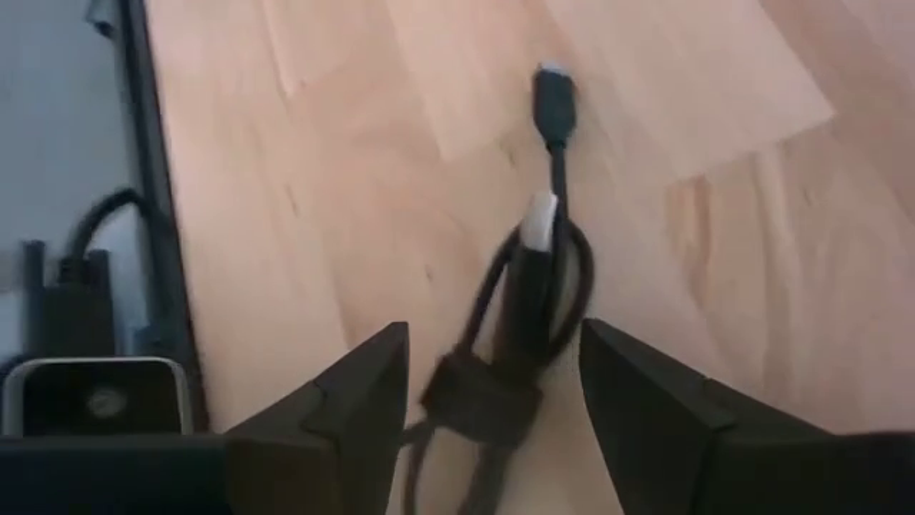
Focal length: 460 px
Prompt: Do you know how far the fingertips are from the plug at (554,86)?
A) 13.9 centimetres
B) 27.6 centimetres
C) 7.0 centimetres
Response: C) 7.0 centimetres

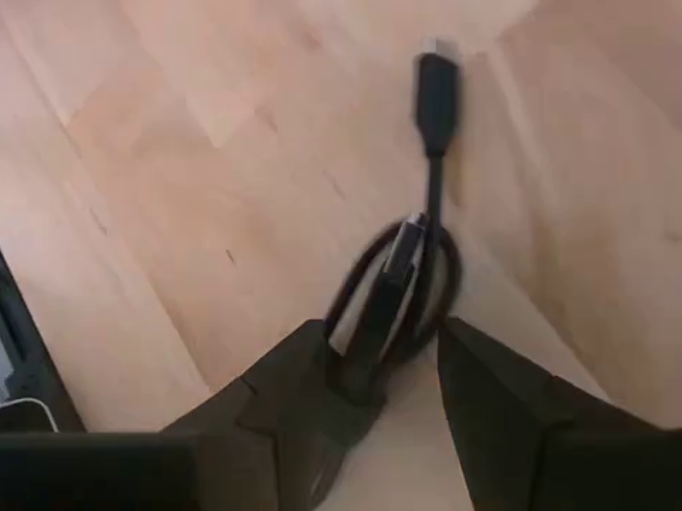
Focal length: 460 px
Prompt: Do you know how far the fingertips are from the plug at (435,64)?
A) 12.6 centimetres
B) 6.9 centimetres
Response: B) 6.9 centimetres

